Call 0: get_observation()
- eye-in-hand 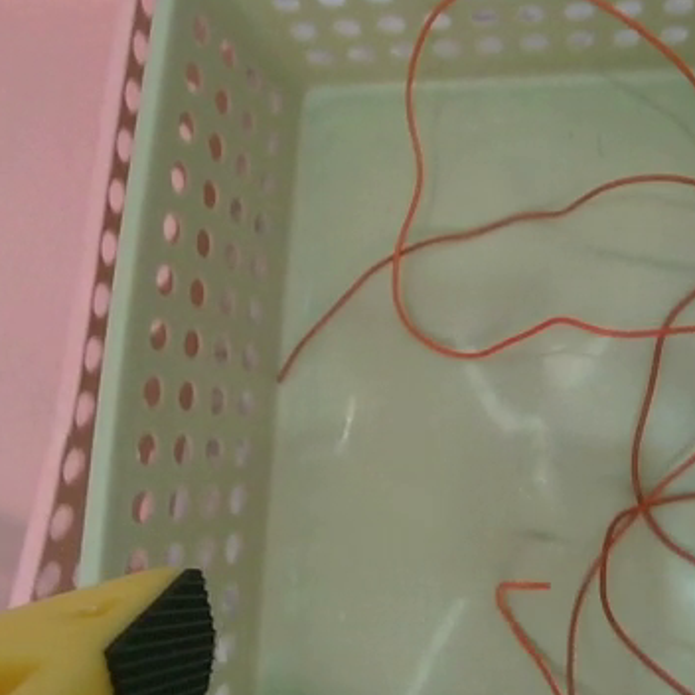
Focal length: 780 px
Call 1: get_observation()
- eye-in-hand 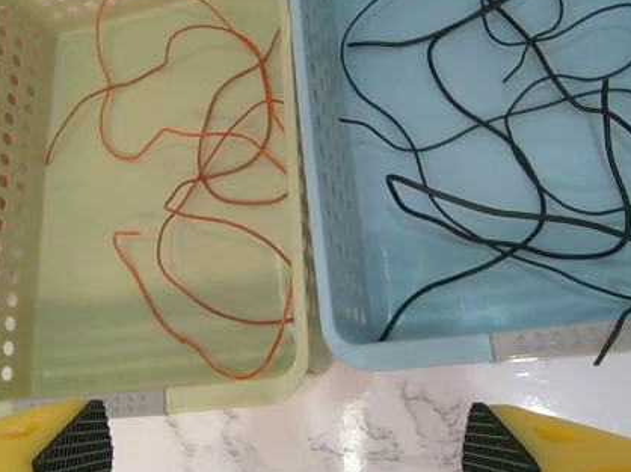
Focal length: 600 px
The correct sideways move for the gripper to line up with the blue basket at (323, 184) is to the right.
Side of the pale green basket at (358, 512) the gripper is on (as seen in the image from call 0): right
